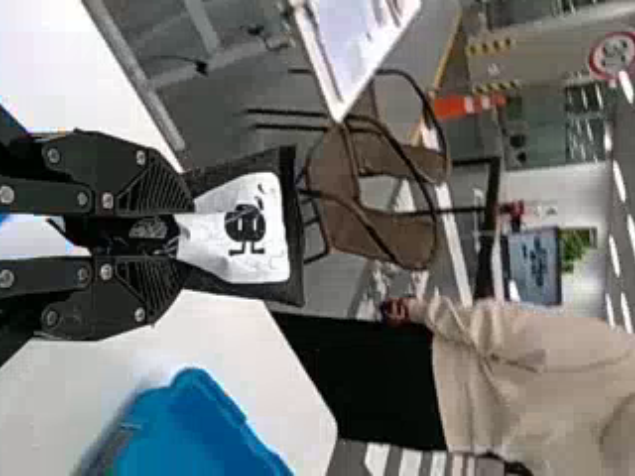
- viewer distance to the spot at pixel (167, 110): 1.52 m
- nearer the camera, the spot at pixel (374, 22) or the spot at pixel (588, 197): the spot at pixel (374, 22)
- estimated depth of the spot at pixel (219, 141): 1.73 m
- far object the spot at pixel (219, 415) vs the spot at pixel (316, 361): the spot at pixel (316, 361)
- the spot at pixel (588, 197) / the spot at pixel (219, 141) distance: 9.09 m
- the spot at pixel (145, 336) range from camera: 0.47 m
- estimated 3D distance, the spot at pixel (167, 110) to the spot at pixel (316, 361): 1.00 m
- the spot at pixel (374, 22) → the spot at pixel (145, 336) length: 1.19 m
